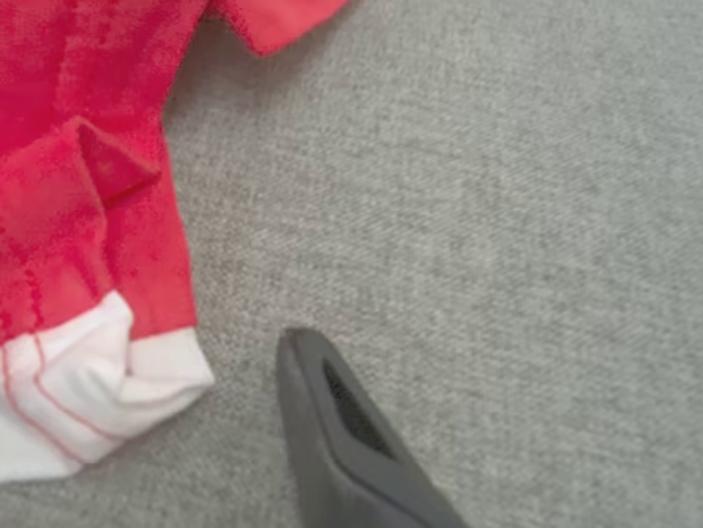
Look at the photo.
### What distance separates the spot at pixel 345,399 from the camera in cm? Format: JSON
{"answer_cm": 9.9}

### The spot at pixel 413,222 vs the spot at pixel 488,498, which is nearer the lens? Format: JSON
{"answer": "spot at pixel 488,498"}

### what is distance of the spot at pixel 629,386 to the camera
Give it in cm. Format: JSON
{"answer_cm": 12.0}

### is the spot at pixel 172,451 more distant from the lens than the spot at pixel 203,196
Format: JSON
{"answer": false}

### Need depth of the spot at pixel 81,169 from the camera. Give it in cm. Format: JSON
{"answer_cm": 10.3}

